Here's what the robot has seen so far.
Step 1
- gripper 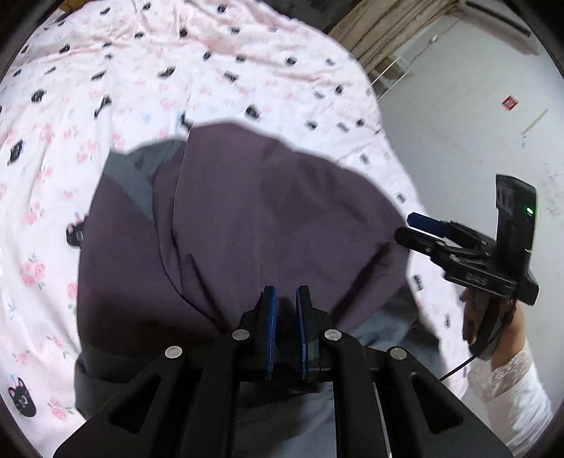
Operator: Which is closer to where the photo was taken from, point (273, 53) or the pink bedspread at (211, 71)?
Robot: That's the pink bedspread at (211, 71).
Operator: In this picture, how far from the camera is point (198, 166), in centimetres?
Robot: Around 12.7cm.
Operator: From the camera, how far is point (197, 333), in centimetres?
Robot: Around 10.6cm.
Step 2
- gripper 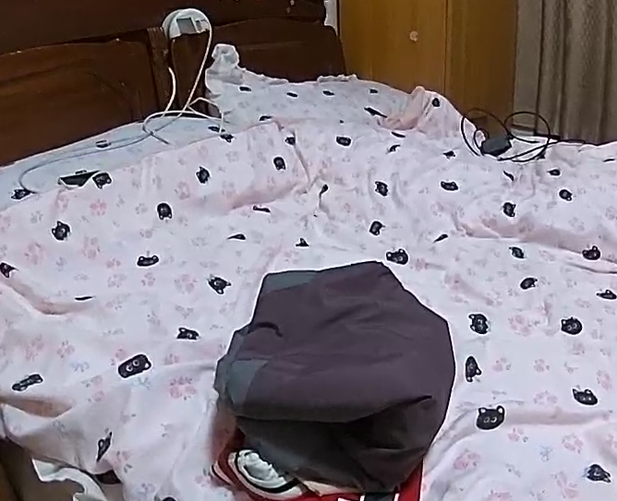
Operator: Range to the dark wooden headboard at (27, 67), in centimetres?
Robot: Roughly 101.8cm.
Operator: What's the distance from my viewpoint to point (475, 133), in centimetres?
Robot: I'd estimate 132.3cm.
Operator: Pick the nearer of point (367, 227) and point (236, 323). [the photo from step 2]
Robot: It's point (236, 323).
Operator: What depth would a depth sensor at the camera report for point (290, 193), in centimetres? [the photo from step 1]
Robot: That's 16.1cm.
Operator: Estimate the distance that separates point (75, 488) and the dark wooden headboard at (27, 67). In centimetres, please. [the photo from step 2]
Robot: It comes to 91.5cm.
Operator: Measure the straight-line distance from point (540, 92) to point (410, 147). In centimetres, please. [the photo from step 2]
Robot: Somewhere around 132.5cm.
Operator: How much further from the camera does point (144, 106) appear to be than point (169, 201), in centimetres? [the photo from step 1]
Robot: 5.7cm behind.
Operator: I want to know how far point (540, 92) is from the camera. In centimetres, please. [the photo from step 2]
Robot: Around 210.8cm.
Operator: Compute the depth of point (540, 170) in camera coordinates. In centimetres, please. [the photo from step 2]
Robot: 105.4cm from the camera.
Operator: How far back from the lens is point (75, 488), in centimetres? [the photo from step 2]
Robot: The camera is 42.6cm from point (75, 488).
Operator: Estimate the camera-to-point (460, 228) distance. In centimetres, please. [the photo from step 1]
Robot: About 19.9cm from the camera.
